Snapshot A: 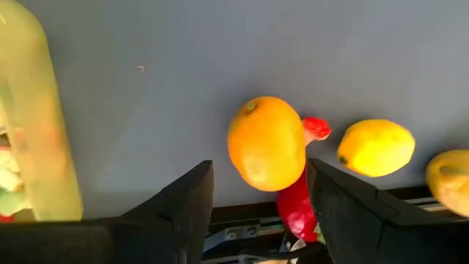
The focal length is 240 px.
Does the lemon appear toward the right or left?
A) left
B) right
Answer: B
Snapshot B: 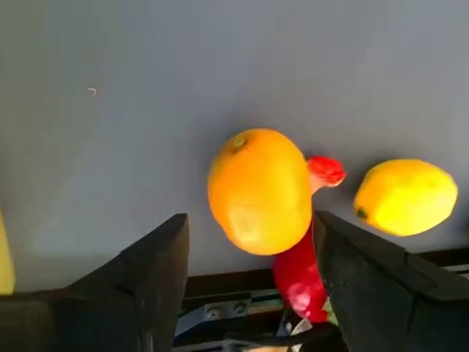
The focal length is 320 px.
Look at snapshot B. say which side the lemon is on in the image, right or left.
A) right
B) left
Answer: A
